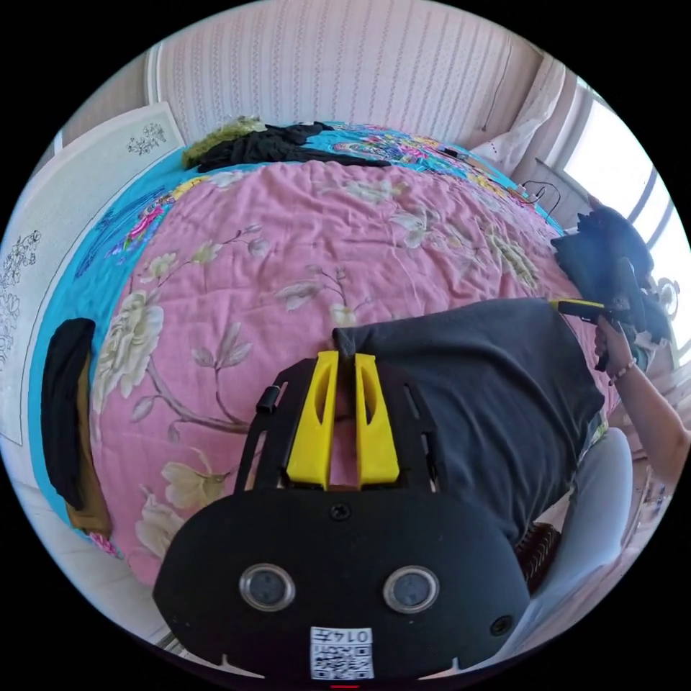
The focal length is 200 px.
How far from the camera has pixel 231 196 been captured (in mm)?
291

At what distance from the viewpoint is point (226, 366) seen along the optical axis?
174 millimetres

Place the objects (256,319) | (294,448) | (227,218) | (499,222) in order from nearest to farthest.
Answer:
1. (294,448)
2. (256,319)
3. (227,218)
4. (499,222)

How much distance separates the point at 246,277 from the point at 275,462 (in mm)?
229

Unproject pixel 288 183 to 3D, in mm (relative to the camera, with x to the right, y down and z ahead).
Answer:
(-125, -347, 320)

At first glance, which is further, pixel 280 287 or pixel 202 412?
pixel 280 287

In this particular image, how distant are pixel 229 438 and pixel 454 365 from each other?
0.766ft

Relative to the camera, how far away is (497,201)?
1.585 feet

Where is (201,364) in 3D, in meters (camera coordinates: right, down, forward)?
(-0.148, 0.013, 0.172)

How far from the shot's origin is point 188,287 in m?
0.212

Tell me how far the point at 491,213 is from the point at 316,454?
669 millimetres

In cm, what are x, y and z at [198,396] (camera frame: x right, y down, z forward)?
(-14.1, 4.3, 15.7)

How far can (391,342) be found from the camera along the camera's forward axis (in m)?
0.197

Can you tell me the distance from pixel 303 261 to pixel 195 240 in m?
0.208

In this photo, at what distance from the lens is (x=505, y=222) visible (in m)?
0.394

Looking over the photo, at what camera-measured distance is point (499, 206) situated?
0.450 metres

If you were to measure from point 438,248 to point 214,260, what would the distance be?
0.348 meters

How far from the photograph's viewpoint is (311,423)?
77mm

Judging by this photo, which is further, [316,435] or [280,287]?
[280,287]

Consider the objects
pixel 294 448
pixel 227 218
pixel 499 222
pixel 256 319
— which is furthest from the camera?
pixel 499 222

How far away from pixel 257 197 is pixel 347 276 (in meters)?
0.265

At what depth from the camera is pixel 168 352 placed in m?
0.172

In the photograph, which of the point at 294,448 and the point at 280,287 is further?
the point at 280,287
